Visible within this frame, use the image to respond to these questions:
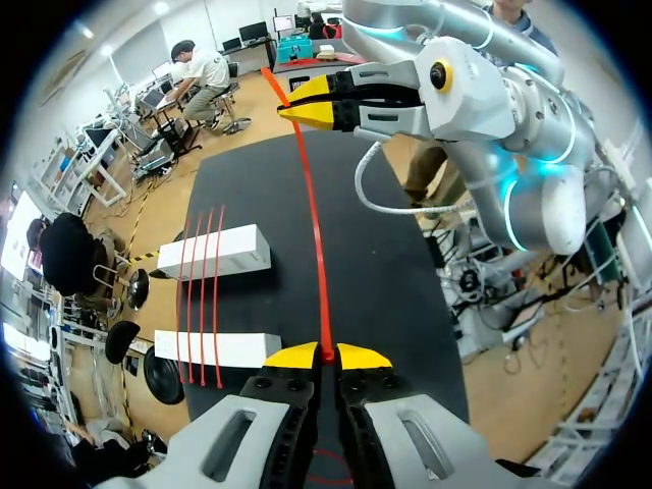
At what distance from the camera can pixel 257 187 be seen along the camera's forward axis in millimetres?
623

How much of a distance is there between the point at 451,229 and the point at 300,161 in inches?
37.77

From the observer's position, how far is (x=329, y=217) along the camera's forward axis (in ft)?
1.853

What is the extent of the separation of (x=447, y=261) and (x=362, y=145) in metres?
0.870

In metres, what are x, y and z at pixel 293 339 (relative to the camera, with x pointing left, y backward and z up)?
(0.080, -0.439, -0.192)

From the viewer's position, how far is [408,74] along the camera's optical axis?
5.23 inches

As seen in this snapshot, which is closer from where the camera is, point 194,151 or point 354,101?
point 354,101

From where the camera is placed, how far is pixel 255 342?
1.093 ft

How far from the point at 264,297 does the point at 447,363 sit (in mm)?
458

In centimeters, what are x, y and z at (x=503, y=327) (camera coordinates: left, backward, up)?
(-87.7, -78.3, -38.4)

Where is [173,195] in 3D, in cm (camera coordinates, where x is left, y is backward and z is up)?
(160.5, -172.3, 58.2)

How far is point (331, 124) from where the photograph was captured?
155mm

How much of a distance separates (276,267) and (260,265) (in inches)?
1.71

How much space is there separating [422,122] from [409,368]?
0.454 metres

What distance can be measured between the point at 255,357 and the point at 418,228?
19.25 inches

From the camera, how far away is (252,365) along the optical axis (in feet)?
1.038

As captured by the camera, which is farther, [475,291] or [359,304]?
[475,291]

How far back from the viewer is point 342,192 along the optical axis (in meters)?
0.601

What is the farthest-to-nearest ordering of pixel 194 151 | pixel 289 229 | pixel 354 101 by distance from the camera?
pixel 194 151, pixel 289 229, pixel 354 101

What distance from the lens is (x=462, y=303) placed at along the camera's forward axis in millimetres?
1079

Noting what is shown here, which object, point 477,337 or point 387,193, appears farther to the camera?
point 477,337

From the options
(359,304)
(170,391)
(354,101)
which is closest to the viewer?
(354,101)

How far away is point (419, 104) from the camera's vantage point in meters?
0.146
